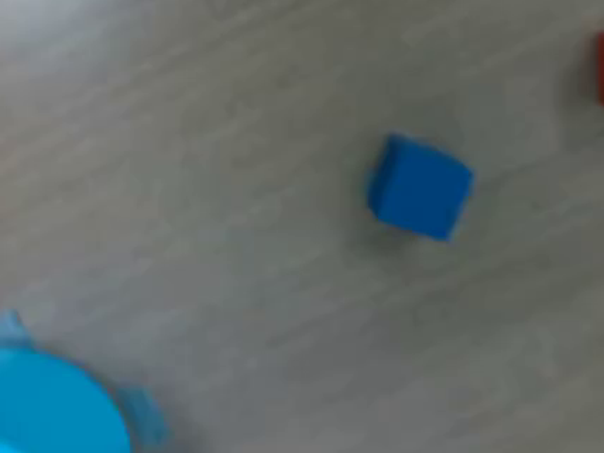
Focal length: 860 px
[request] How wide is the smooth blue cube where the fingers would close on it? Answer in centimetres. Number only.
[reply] 3.2
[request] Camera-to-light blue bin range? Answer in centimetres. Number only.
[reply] 24.2
